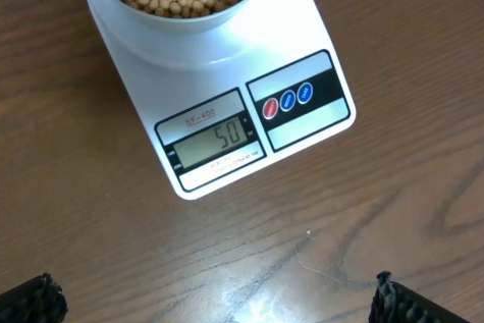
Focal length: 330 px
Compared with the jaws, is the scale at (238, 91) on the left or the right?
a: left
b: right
b
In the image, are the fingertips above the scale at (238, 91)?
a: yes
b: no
b
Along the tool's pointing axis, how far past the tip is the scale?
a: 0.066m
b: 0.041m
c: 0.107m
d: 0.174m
d
